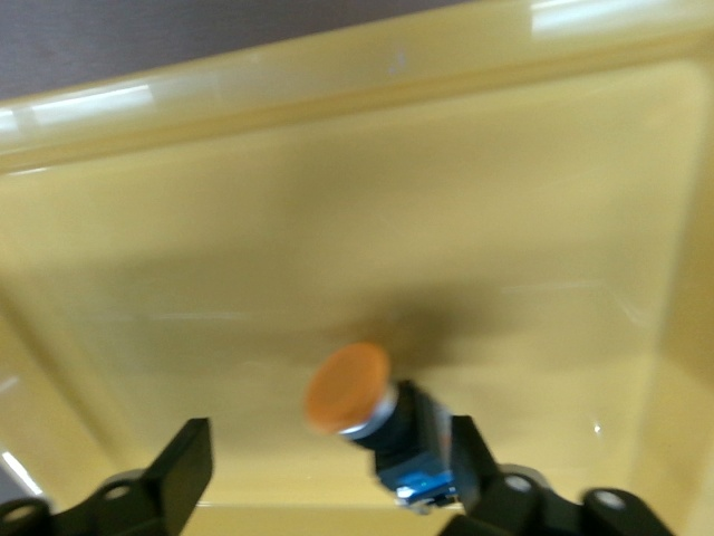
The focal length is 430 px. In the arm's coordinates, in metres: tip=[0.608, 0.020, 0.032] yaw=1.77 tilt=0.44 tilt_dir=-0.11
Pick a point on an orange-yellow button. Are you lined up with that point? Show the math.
Orange-yellow button: at (350, 382)
Going straight down, the gripper lands at: (331, 427)
Gap right in the picture: about 0.006 m
Gap up in the picture: about 0.013 m
Picture right, in the arm's axes = (cos(yaw), sin(yaw)) = (cos(1.77), sin(1.77)) = (-0.198, 0.980)
Picture up, in the arm's axes = (-sin(yaw), cos(yaw)) = (-0.980, -0.198)
Move = gap right * picture right + gap up * picture up = 0.006 * (-0.198, 0.980) + 0.013 * (-0.980, -0.198) = (-0.014, 0.003) m
Goal = tip + move = (0.608, 0.020) + (-0.014, 0.003) = (0.594, 0.023) m
Distance to move = sqrt((-0.014)^2 + 0.003^2) = 0.014 m
Lined up (within 0.02 m)? 0.014 < 0.02, so yes
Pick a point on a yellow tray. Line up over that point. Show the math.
Yellow tray: at (470, 187)
Going straight down, the gripper lands at: (331, 427)
Gap right in the picture: about 0.044 m
Gap up in the picture: about 0.084 m
Picture right, in the arm's axes = (cos(yaw), sin(yaw)) = (cos(1.77), sin(1.77)) = (-0.198, 0.980)
Picture up, in the arm's axes = (-sin(yaw), cos(yaw)) = (-0.980, -0.198)
Move = gap right * picture right + gap up * picture up = 0.044 * (-0.198, 0.980) + 0.084 * (-0.980, -0.198) = (-0.091, 0.026) m
Goal = tip + move = (0.608, 0.020) + (-0.091, 0.026) = (0.517, 0.046) m
Distance to move = sqrt((-0.091)^2 + 0.026^2) = 0.095 m
Lined up already (within 0.02 m)? 0.095 >= 0.02, so no
